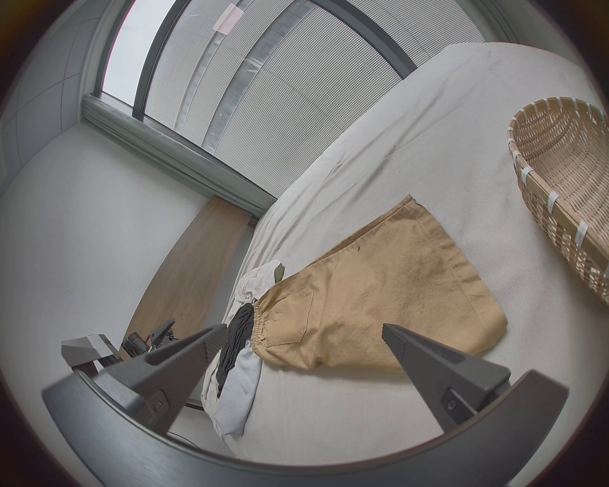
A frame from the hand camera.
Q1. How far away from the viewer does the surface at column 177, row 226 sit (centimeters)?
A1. Roughly 104.6 cm from the viewpoint.

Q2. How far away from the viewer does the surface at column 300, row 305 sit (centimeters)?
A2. Roughly 34.0 cm from the viewpoint.

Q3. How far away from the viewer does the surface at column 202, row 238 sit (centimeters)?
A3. Roughly 106.7 cm from the viewpoint.

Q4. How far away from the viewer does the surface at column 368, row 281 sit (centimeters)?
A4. Roughly 22.4 cm from the viewpoint.

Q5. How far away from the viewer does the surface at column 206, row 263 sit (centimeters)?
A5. Roughly 100.6 cm from the viewpoint.

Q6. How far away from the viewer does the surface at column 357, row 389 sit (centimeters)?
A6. Roughly 17.4 cm from the viewpoint.

